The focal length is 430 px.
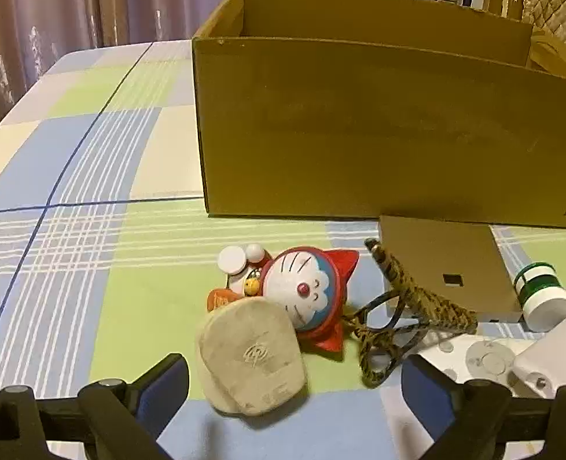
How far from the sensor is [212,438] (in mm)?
180

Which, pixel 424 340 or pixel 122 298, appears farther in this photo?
pixel 122 298

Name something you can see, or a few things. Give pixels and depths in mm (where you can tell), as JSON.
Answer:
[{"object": "open cardboard box", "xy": [423, 132], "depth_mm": 260}, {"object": "camouflage-patterned slingshot", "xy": [400, 317]}, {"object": "round-buttoned white remote", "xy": [481, 358], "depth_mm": 197}, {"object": "flat tan box", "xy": [452, 265], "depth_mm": 262}]

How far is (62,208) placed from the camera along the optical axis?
31.5 centimetres

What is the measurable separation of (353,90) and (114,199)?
0.200 metres

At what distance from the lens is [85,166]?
0.362 metres

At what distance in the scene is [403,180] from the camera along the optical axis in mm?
285

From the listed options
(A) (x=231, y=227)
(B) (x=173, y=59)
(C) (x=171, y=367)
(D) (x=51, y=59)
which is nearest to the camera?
(C) (x=171, y=367)

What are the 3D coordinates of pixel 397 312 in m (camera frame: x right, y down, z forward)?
(0.060, 0.043, 0.220)

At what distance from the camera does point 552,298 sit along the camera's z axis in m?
0.213

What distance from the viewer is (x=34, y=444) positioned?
6.5 centimetres

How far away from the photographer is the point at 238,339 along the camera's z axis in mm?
179

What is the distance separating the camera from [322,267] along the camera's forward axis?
8.13 inches

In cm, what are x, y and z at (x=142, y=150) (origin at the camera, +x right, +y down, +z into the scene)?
(-13.0, -7.4, 38.2)

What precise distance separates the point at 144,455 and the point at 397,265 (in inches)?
5.22

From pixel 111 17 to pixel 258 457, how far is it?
1.463m

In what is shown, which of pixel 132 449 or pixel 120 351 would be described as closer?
pixel 132 449

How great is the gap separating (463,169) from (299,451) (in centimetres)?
20.9
